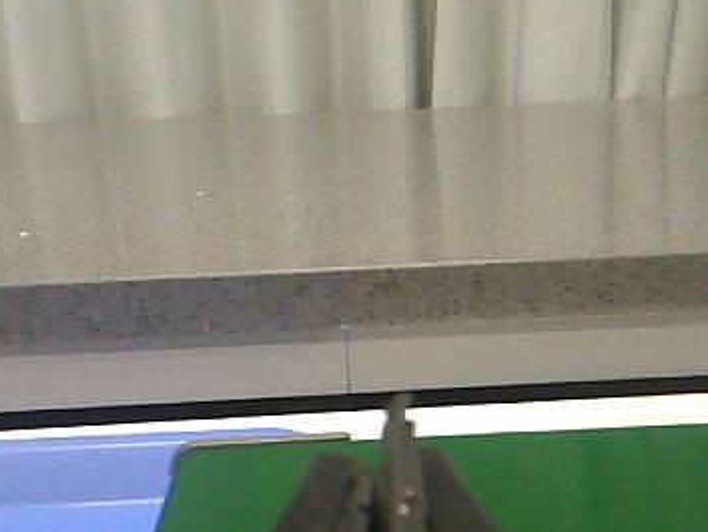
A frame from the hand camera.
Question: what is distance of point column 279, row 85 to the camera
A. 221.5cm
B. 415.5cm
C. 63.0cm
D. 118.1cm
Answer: D

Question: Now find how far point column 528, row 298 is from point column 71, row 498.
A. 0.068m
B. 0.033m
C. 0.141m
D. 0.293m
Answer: D

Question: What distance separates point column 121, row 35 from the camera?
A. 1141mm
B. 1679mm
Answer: A

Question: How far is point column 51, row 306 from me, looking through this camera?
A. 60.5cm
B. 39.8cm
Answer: A

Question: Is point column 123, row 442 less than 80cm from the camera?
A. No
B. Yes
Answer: B

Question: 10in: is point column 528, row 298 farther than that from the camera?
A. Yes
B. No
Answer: A

